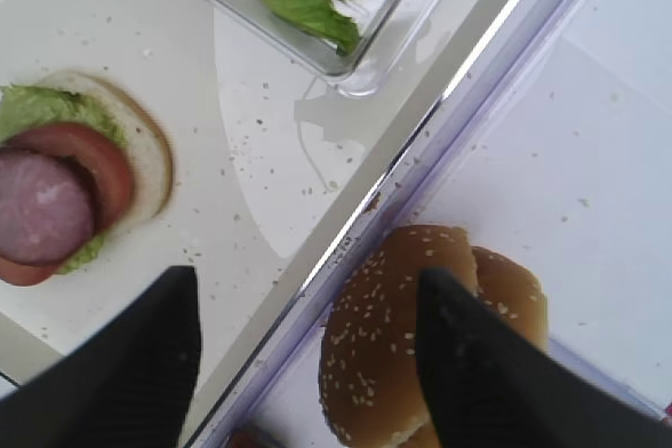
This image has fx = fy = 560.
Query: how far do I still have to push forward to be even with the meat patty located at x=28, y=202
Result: 5.0 in.
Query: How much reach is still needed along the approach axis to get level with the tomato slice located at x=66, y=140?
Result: 5.5 in.
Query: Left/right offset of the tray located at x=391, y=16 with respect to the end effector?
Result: Right 1.2 in.
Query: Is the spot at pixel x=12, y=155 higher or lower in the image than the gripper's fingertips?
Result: Higher.
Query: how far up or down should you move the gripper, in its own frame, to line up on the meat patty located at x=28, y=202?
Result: Down 1.5 in.
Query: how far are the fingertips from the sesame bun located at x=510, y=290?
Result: 4.4 in.
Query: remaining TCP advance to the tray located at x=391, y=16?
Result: 4.2 in.
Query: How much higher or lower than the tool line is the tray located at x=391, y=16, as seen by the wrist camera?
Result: Up 1.9 in.
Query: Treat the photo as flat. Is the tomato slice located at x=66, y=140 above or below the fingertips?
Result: Above.
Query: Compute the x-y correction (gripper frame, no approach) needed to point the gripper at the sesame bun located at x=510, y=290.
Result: Right 2.9 in, down 1.8 in.
